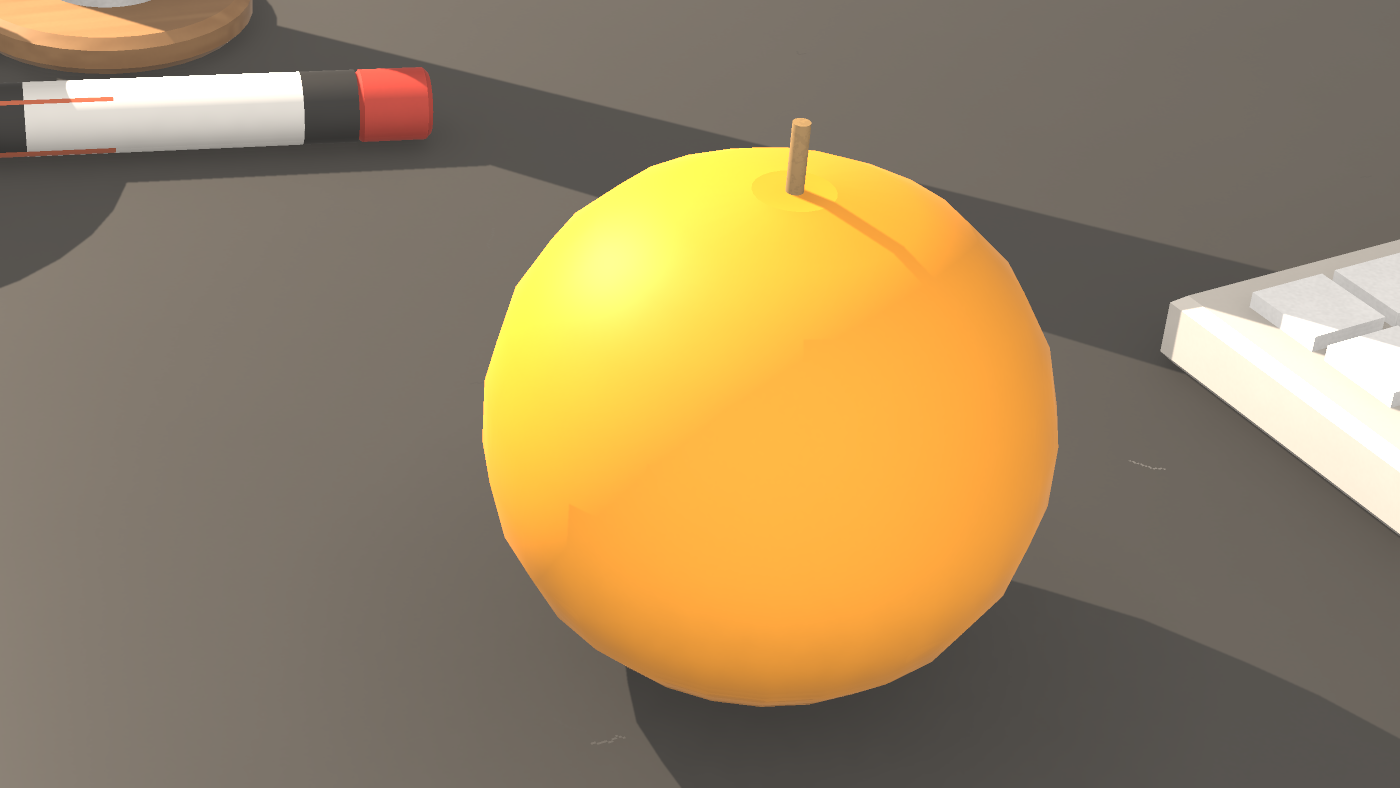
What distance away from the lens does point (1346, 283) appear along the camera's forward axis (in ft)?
1.505

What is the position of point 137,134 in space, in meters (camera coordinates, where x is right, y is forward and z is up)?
(-0.106, 0.492, 0.049)

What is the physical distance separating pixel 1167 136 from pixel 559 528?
0.237 meters

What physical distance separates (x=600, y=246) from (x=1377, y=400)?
0.496ft

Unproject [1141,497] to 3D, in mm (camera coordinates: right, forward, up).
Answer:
(72, 426, -17)

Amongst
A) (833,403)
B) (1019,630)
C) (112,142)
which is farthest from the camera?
(112,142)

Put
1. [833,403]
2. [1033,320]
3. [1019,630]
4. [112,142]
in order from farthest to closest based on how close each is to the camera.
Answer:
1. [112,142]
2. [1019,630]
3. [1033,320]
4. [833,403]

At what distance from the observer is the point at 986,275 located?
350 millimetres

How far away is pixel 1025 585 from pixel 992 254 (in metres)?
0.067

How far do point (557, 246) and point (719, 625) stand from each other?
5.7 centimetres

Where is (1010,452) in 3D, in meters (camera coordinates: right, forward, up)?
(0.041, 0.343, -0.008)

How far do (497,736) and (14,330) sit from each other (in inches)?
5.18

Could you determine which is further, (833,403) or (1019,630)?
(1019,630)

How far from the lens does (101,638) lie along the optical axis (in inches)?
14.79

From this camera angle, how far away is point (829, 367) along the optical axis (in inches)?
13.01

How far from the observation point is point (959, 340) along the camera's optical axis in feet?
1.112

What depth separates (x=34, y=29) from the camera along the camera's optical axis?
0.523 metres

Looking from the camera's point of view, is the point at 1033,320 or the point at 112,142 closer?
the point at 1033,320

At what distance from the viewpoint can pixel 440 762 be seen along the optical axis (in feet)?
1.177

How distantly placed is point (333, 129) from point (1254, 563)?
0.644ft

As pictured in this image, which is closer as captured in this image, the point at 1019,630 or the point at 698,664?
the point at 698,664

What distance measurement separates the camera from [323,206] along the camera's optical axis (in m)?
0.487

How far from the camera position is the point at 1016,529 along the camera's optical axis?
0.350m
